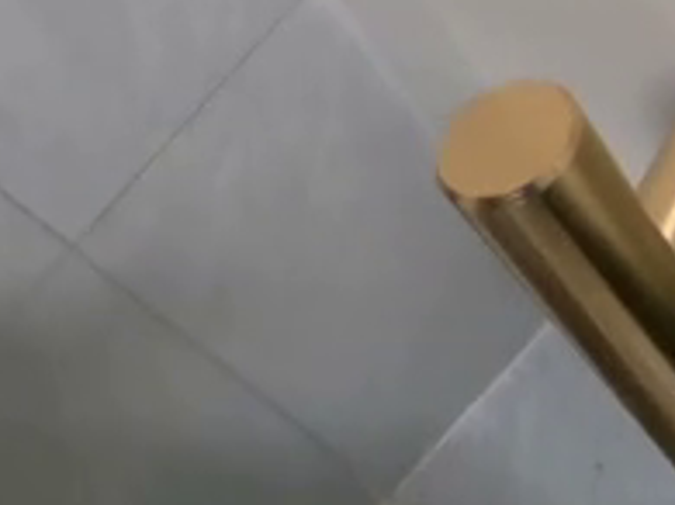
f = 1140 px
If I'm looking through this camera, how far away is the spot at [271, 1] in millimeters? Depth: 603 millimetres.
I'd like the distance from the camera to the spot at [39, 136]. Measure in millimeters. 576 millimetres.
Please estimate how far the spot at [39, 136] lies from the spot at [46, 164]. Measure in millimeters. That's roughly 17 millimetres.
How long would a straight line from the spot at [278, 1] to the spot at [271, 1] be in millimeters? It's about 4 millimetres.
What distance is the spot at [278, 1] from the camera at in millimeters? About 605 millimetres.
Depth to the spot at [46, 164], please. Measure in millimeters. Depth: 586 millimetres.
